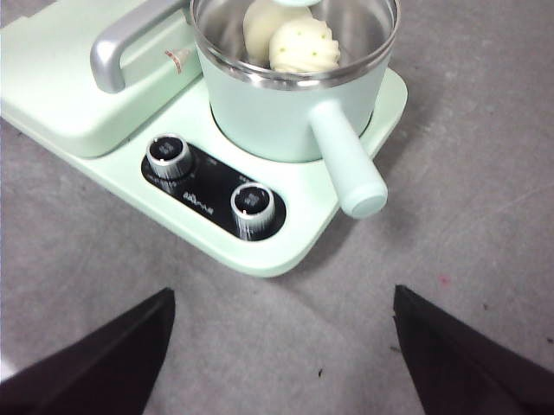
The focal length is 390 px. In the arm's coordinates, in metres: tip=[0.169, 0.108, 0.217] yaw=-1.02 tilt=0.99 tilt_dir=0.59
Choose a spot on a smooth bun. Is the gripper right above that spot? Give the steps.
Smooth bun: at (256, 27)
Spot straight below the gripper: (294, 404)
Error right in the image ≈ -0.029 m
Error up in the image ≈ 0.266 m
Image right, in the arm's axes = (cos(yaw), sin(yaw)) = (cos(-1.02), sin(-1.02)) = (0.523, -0.852)
Image up, in the arm's axes = (-sin(yaw), cos(yaw)) = (0.852, 0.523)
Move = error right × image right + error up × image up = -0.029 × (0.523, -0.852) + 0.266 × (0.852, 0.523) = (0.211, 0.164) m
Goal = tip + move = (0.169, 0.108) + (0.211, 0.164) = (0.380, 0.272) m
Distance to move = √(0.211² + 0.164²) = 0.267 m
Lined up (within 0.02 m)? 0.267 ≥ 0.02, so no
